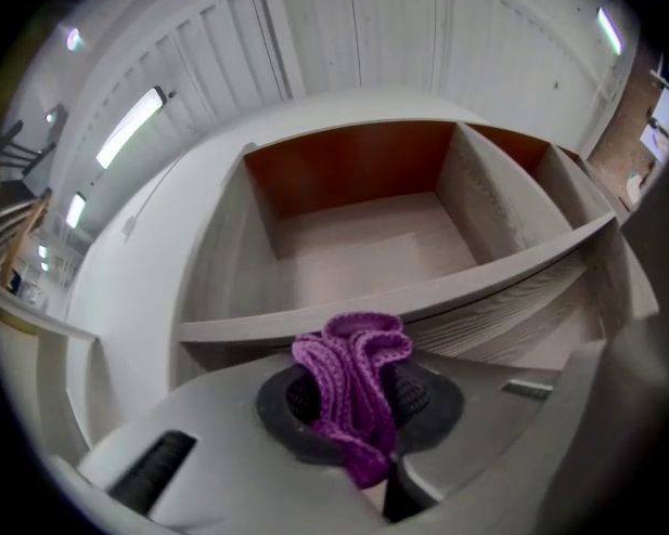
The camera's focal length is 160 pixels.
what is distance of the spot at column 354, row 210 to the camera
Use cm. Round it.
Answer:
The camera is 26 centimeters from the spot at column 354, row 210.
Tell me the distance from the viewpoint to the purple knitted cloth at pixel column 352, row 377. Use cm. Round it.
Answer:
About 7 centimeters.
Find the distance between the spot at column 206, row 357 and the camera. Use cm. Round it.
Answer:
Roughly 10 centimeters.
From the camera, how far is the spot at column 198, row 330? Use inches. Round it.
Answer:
It's roughly 3 inches from the lens.
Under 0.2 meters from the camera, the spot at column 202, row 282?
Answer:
yep
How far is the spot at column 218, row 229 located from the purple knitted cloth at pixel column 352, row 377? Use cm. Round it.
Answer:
The distance is about 15 centimeters.
